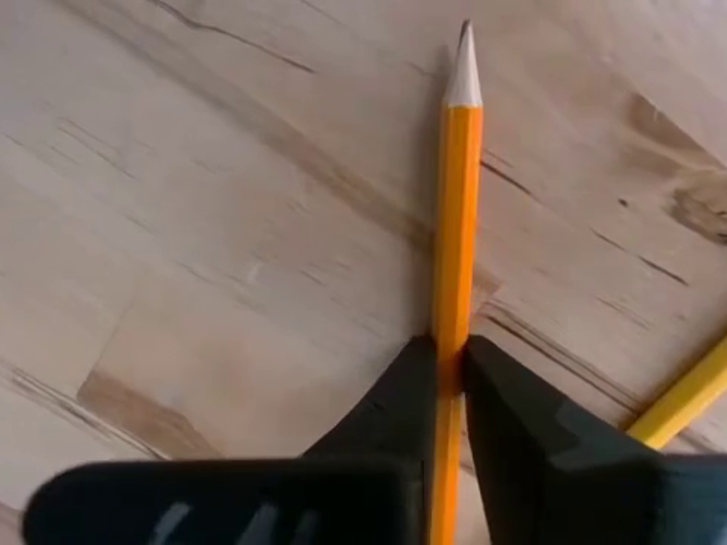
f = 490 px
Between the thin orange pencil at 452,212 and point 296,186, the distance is 3.2 cm.
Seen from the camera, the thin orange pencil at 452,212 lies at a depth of 9.3 cm.
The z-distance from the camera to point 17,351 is 12.3 cm.
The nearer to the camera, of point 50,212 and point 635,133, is point 635,133.
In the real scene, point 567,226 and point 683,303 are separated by 3.1 cm, point to point.
